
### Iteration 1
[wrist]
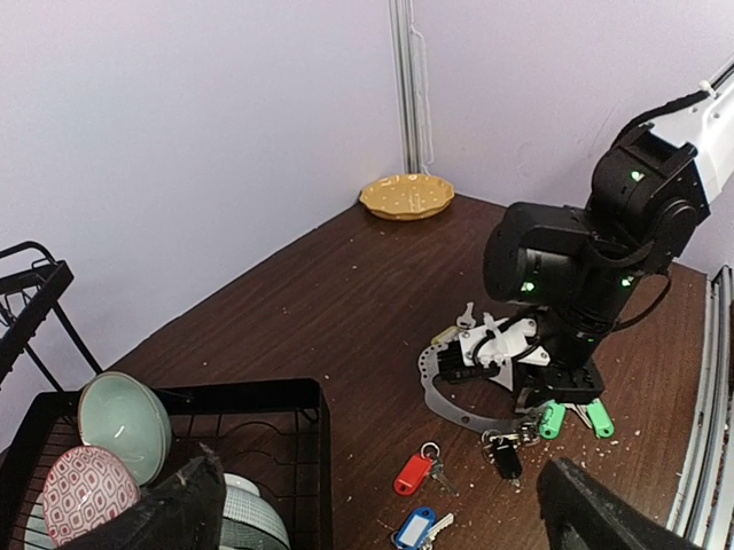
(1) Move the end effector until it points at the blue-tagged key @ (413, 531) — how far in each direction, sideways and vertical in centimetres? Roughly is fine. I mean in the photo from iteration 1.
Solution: Right 3 cm, then down 23 cm

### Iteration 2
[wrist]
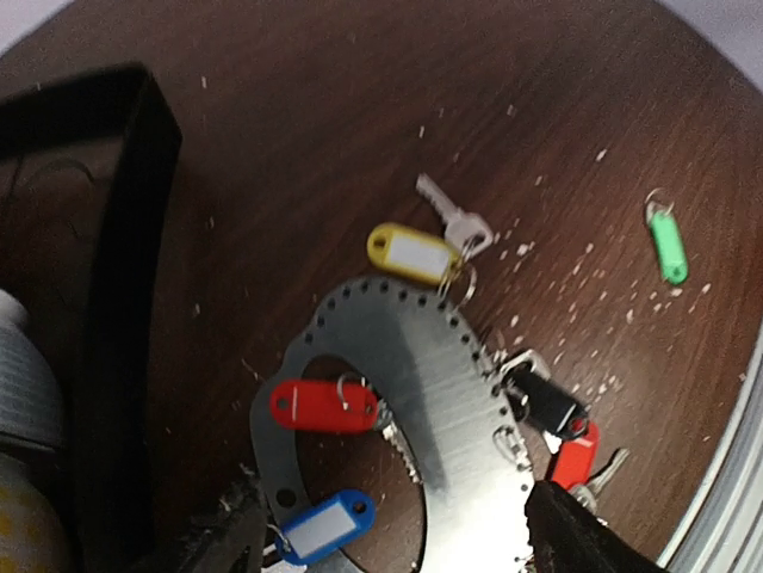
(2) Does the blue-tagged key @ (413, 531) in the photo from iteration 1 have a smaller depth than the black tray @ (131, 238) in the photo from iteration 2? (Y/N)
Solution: N

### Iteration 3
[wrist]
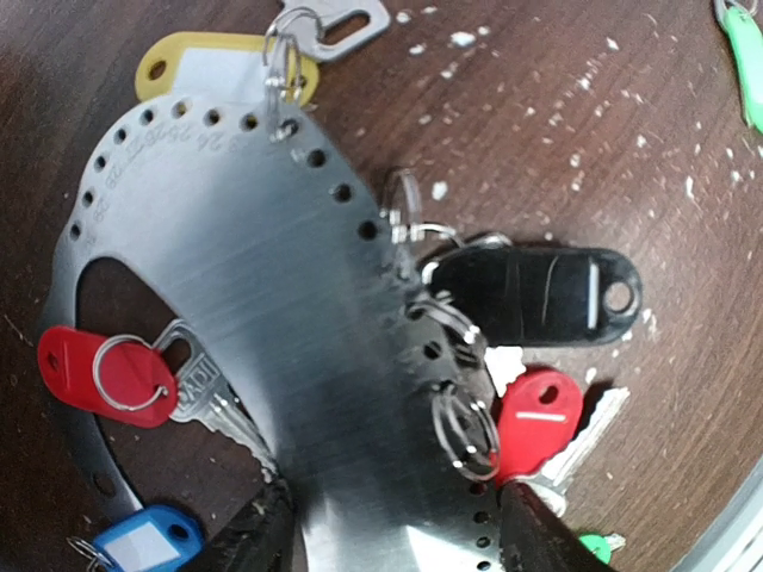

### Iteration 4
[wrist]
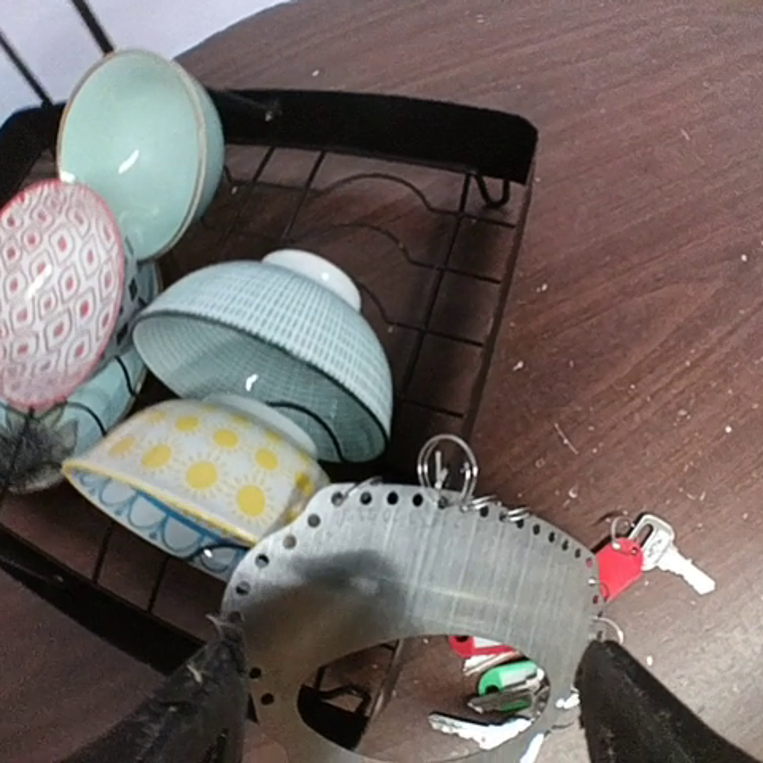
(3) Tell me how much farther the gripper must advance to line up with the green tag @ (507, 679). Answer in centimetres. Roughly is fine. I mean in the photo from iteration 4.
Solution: 8 cm
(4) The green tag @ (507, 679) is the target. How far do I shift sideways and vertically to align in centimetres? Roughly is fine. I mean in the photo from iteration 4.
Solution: Right 4 cm, then down 12 cm
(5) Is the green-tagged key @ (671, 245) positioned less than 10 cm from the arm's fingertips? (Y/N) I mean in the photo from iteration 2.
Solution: N
